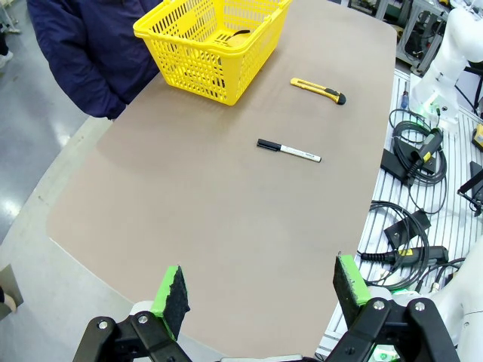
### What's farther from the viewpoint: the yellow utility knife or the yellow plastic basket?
The yellow utility knife is the more distant one.

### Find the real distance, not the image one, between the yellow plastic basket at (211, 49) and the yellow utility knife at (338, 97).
I get 34.6 cm.

